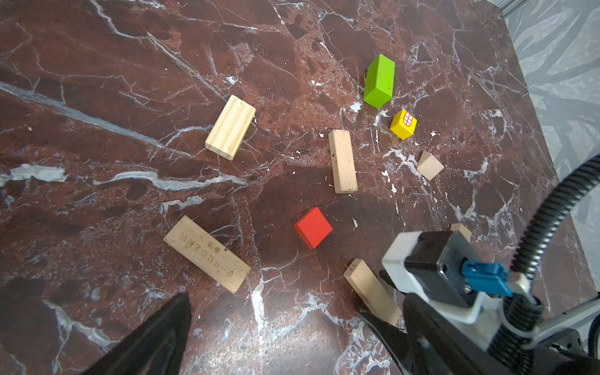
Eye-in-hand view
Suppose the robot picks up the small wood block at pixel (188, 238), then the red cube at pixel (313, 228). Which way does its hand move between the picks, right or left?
right
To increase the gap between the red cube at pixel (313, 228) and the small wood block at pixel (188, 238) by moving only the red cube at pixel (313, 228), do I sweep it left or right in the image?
right
